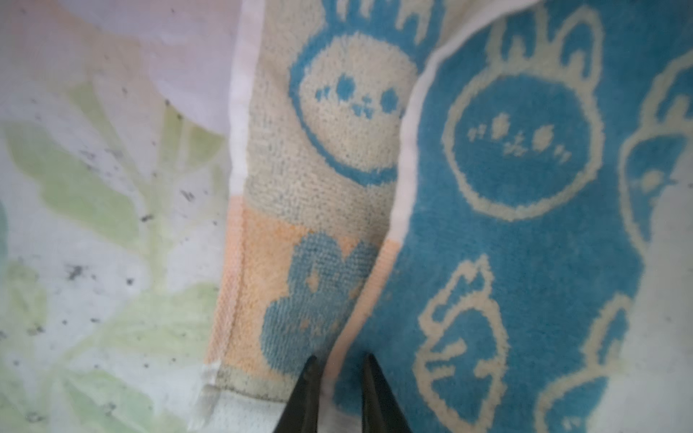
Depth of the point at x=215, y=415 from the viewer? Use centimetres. Depth: 9.4 cm.
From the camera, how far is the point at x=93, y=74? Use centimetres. Looks like 7.3 cm.
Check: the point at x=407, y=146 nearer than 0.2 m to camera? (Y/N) Y
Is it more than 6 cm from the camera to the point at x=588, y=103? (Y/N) Y
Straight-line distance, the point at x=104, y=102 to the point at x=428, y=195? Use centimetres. Approximately 10.5 cm.
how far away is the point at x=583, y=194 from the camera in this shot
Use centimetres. Somewhere near 8.6 cm.
